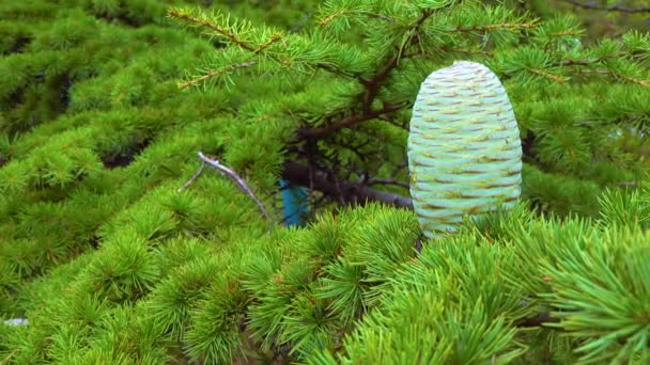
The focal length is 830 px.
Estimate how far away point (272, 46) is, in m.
0.540
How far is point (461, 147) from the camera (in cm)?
42.0
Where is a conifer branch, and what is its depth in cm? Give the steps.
Position in the image: (212, 28)
Endpoints: (170, 11), (254, 48)
Apparent span = sqrt((254 - 170)**2 + (48 - 11)**2) = 92 px
Actual span ~ 6.0 cm
Depth = focal length * actual span / apparent span = 830 * 6.0 / 92 = 54.1 cm
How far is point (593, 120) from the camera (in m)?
0.671
